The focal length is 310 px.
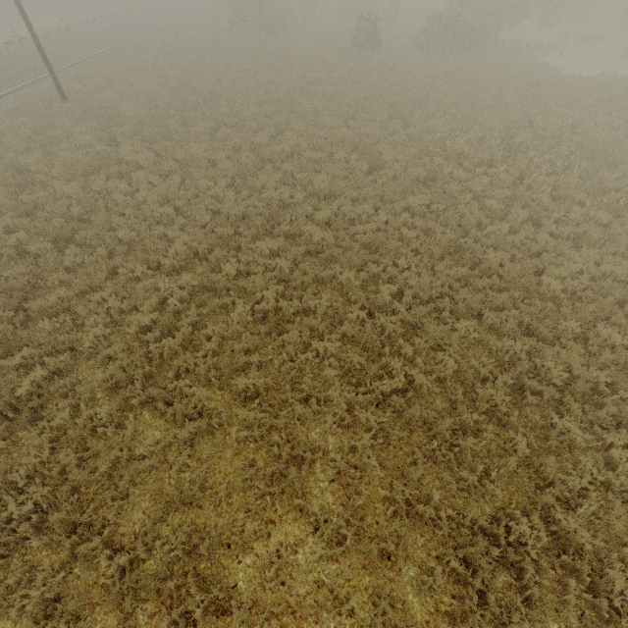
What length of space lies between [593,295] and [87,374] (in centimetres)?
1258

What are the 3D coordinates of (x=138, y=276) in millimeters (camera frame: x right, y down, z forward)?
(-4768, -1028, 8547)

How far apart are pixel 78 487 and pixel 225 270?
555 centimetres

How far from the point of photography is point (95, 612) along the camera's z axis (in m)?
4.44

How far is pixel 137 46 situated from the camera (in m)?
29.7

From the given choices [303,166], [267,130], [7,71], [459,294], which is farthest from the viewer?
[7,71]

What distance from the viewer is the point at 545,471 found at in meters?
5.57

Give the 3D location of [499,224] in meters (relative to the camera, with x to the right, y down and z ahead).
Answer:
(6.13, -2.96, 10.36)

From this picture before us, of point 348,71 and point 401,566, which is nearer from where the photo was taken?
point 401,566

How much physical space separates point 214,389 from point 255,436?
4.86 ft

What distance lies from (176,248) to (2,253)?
542 centimetres

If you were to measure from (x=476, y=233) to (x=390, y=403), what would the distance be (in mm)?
6791

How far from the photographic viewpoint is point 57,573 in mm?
4656

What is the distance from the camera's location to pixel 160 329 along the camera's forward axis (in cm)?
739

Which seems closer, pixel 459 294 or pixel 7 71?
pixel 459 294

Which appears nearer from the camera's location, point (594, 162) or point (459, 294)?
point (459, 294)

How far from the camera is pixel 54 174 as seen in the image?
480 inches

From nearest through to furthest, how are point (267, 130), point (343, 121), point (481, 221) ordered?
point (481, 221) → point (267, 130) → point (343, 121)

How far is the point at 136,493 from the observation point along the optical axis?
5.29 m

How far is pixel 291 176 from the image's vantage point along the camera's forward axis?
13156mm

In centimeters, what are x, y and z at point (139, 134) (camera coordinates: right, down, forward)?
(-851, -875, 1534)
